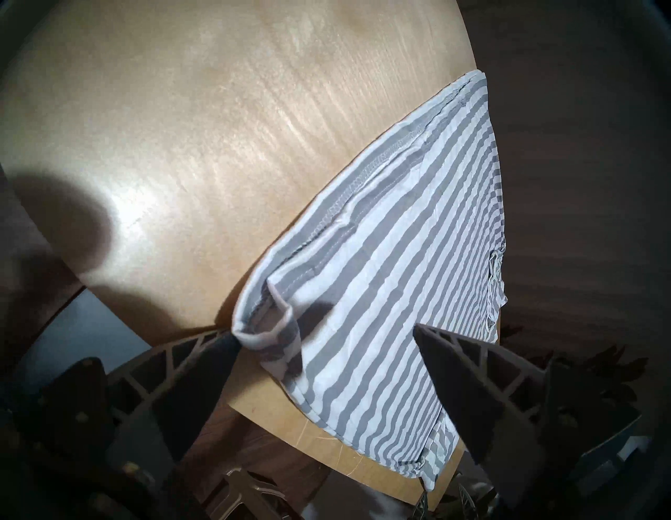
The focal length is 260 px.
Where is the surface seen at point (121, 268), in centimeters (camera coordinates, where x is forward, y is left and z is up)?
(8.2, 7.5, -0.4)

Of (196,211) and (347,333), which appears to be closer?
(196,211)

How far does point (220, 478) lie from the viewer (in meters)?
0.841

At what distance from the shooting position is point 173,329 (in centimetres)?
9.7

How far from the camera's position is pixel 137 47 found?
0.073m

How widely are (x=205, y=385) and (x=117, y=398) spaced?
0.098ft

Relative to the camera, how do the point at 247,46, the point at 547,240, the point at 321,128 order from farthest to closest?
the point at 547,240, the point at 321,128, the point at 247,46

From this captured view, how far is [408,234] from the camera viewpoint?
23.1 cm

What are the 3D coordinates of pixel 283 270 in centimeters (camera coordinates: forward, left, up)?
(12.9, 2.4, -0.6)

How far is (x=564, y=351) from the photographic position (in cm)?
129.4

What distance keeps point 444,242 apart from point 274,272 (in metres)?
0.240

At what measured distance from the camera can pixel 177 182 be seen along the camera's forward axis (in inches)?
3.69

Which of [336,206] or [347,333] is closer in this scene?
[336,206]

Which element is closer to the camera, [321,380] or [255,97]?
[255,97]

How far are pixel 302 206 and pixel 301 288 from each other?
0.046 metres

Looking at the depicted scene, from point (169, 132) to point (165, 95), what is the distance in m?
0.015

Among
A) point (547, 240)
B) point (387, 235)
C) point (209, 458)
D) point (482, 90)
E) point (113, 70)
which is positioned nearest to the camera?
point (113, 70)

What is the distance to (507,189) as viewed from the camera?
98.1cm

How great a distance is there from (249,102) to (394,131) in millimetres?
126

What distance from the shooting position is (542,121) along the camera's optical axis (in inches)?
29.27

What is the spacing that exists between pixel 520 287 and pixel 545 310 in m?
0.205

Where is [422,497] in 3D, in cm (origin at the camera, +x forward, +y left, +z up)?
(42.1, -18.4, -47.8)

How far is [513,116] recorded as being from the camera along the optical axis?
31.47 inches
